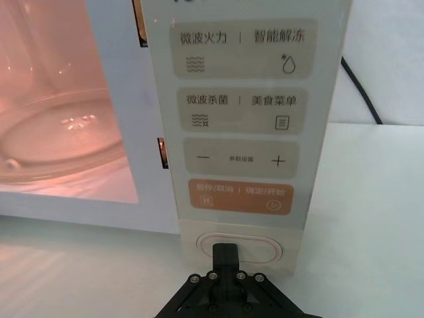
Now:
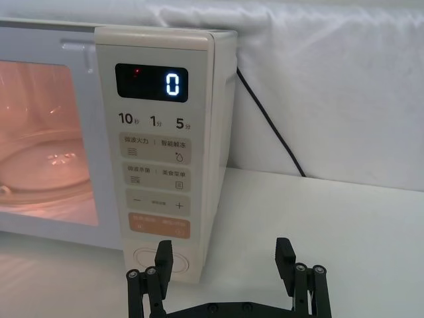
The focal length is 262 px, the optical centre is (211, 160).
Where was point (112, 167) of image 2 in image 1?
[160, 102]
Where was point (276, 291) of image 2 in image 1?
[402, 279]
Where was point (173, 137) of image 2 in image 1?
[281, 19]
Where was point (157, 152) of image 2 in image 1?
[244, 58]
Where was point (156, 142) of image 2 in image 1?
[242, 38]
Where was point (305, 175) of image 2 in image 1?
[381, 122]
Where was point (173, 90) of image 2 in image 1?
out of view
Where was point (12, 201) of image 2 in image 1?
[22, 178]
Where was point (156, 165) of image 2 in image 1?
[241, 87]
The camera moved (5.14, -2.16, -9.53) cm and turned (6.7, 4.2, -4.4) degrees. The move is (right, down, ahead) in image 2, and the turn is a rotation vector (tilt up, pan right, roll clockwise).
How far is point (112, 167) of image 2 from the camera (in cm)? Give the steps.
In image 1: (160, 102)
Lens distortion: small
With the camera's turn undone = (160, 102) rotated by (-6.7, -4.2, 4.4) degrees = (144, 128)
Parallax in y = 128 - 167 = -39 px
Pixels from centre = 128 - 160 = -32 px
Depth = (focal length * move down - pixels from centre * move ahead) / parallax = (262 * (-2.16) - (-32) * (-9.53)) / (-39) = (-565.92 - 304.96) / (-39) = -870.88 / (-39) = 22.3 cm
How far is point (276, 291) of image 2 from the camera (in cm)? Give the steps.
In image 1: (402, 279)
Lens distortion: small
With the camera's turn undone = (402, 279) rotated by (-6.7, -4.2, 4.4) degrees = (374, 325)
Parallax in x = 374 - 276 = 98 px
Pixels from centre = 374 - 211 = 163 px
Depth = (focal length * move right - pixels from centre * move ahead) / parallax = (262 * 5.14 - 163 * (-9.53)) / 98 = (1346.68 - (-1553.39)) / 98 = 2900.07 / 98 = 29.6 cm
